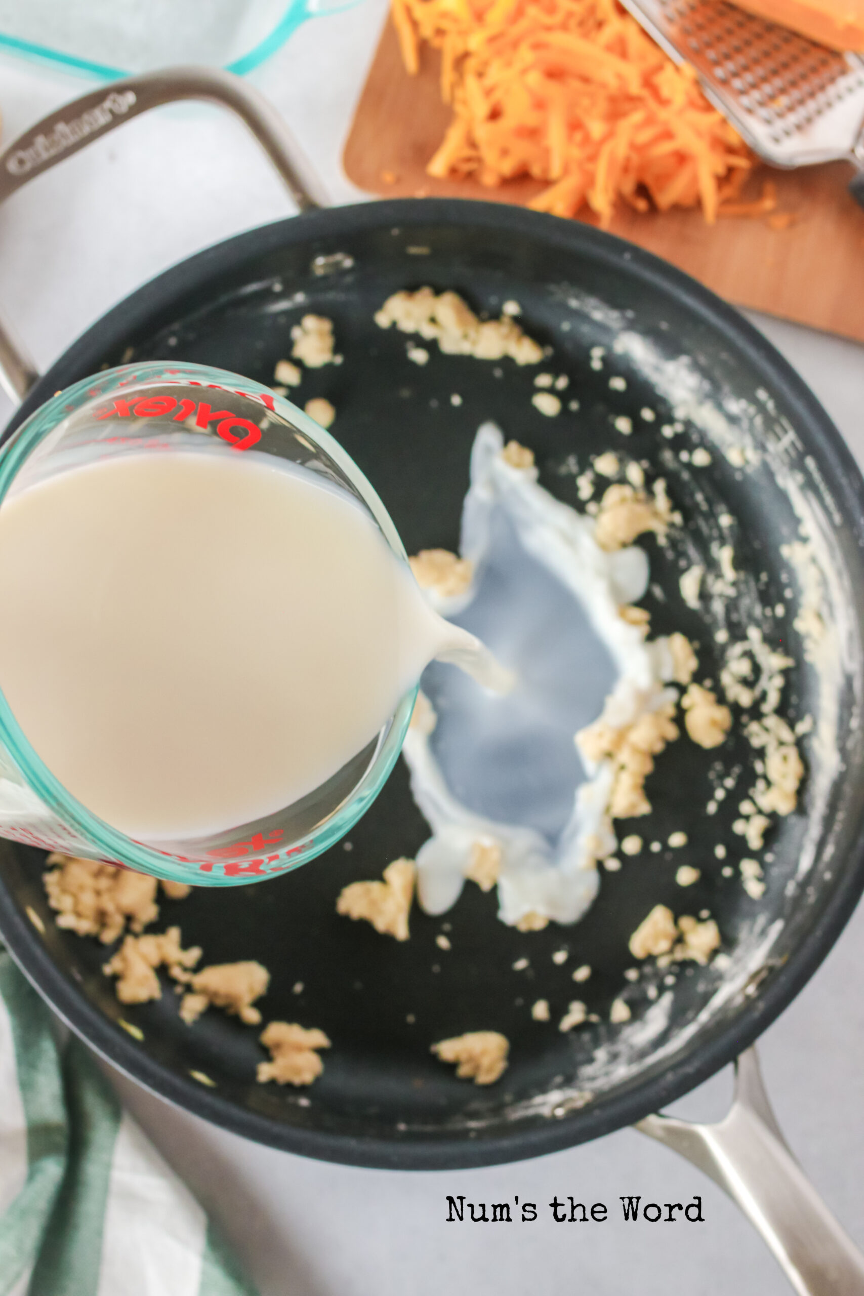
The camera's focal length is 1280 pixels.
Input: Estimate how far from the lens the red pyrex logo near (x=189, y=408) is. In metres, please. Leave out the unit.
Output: 0.323
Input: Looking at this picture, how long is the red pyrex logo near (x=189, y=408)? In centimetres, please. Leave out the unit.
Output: 4.5
